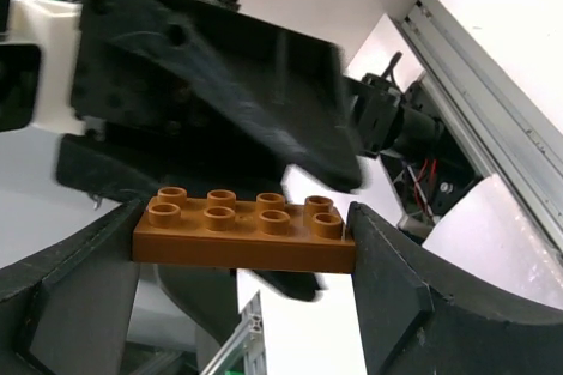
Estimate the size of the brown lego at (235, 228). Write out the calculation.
Actual span ≈ 6.0 cm
Endpoints: (140, 223), (349, 236)
Span in the image = √((349 - 140)² + (236 - 223)²) = 209 px
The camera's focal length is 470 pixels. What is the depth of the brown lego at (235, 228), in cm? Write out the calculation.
Distance = focal length × actual span / span in the image = 470 × 6.0 / 209 = 13.5 cm
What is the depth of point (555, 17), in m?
0.472
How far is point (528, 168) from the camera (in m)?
0.449
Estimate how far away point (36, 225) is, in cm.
299.8
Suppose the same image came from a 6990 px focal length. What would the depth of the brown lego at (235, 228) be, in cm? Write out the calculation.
Distance = focal length × actual span / span in the image = 6990 × 6.0 / 209 = 200.7 cm
